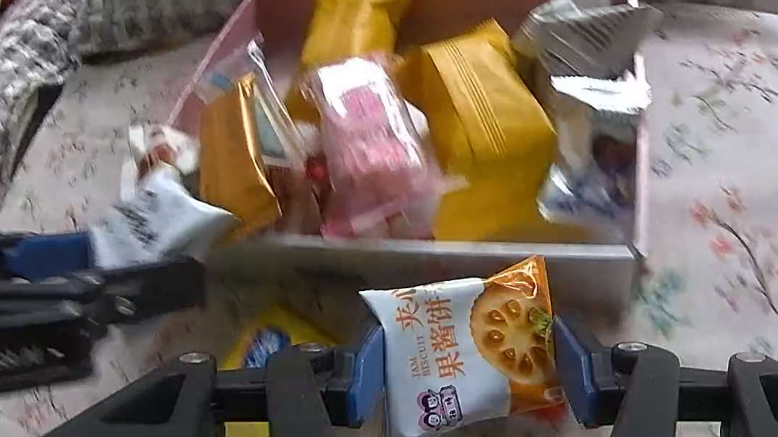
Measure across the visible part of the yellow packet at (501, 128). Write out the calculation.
Actual span: about 4.8 cm
Opposite edges: (433, 143), (547, 118)
Span in pixels = sqrt((547 - 433)^2 + (143 - 118)^2) = 117 px
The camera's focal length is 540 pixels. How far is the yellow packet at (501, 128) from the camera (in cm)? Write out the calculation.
Depth = focal length * actual span / span in pixels = 540 * 4.8 / 117 = 22.2 cm
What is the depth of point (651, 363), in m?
0.088
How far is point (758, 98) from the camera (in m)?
0.256
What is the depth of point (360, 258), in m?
0.200
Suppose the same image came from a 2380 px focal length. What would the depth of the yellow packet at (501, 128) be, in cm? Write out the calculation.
Depth = focal length * actual span / span in pixels = 2380 * 4.8 / 117 = 97.6 cm
